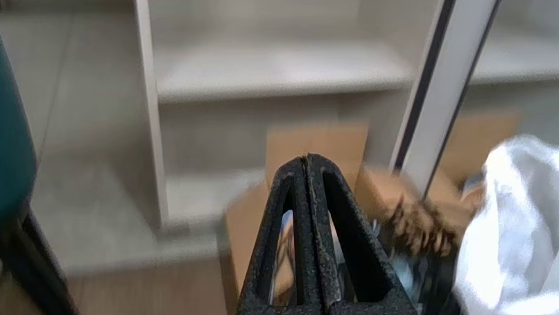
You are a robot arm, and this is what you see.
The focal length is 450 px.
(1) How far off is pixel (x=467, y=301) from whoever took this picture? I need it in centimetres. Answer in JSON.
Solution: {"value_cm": 53.8}
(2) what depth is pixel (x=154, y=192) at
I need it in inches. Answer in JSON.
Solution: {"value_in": 51.5}
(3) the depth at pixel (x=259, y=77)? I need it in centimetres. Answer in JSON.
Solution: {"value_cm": 92.6}
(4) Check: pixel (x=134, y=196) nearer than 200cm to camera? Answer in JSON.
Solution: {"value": true}
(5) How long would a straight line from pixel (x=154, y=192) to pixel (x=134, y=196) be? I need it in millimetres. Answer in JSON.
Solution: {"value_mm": 58}
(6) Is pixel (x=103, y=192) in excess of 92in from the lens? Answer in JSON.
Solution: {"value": false}
